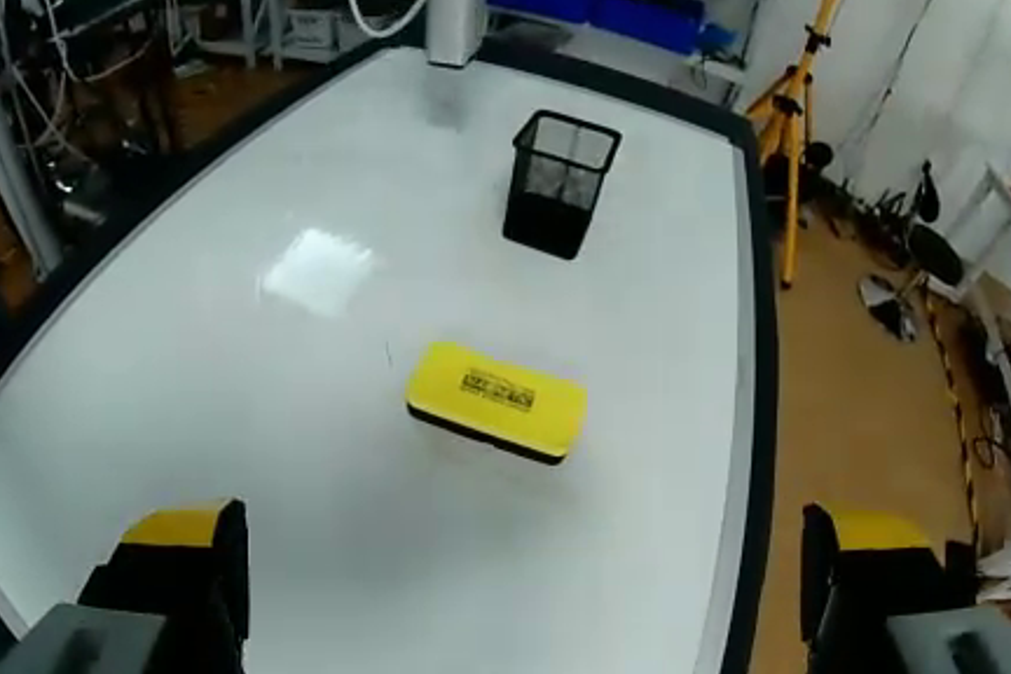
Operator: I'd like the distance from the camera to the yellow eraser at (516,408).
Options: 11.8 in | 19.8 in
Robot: 11.8 in
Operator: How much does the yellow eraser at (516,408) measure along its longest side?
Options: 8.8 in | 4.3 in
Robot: 4.3 in
